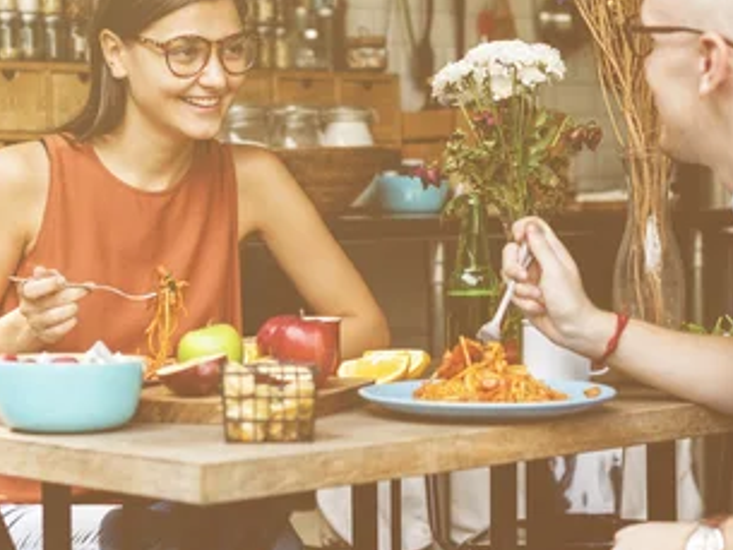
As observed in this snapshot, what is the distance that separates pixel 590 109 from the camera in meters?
7.74

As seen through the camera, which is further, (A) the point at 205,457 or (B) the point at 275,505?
(B) the point at 275,505

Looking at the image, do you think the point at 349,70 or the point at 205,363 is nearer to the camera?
the point at 205,363

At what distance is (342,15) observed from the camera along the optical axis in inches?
266

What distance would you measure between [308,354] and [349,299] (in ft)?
3.18

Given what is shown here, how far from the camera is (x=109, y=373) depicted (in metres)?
2.16

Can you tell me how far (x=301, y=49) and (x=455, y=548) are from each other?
3.13 metres

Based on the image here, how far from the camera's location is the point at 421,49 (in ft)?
23.0

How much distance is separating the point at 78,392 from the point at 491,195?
0.84m

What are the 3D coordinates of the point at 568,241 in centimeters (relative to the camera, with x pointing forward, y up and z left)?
(603, 11, -65)

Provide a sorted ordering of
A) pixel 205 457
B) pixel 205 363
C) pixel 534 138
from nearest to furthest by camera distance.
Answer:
1. pixel 205 457
2. pixel 205 363
3. pixel 534 138

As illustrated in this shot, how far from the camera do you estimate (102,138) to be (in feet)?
10.6

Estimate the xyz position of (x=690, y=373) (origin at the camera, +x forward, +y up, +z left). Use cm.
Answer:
(243, -13, -42)

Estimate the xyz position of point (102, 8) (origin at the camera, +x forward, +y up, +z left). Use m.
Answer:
(3.22, 0.45, 0.45)

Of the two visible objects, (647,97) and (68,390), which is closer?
(68,390)

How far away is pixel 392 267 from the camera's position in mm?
6474

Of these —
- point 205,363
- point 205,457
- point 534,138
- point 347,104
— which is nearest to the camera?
point 205,457

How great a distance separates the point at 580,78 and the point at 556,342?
17.6ft

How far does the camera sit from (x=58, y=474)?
6.77ft

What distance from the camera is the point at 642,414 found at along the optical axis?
236cm

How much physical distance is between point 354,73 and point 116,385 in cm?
447

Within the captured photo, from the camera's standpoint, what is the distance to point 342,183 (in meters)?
5.57

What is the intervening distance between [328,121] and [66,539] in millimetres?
3793
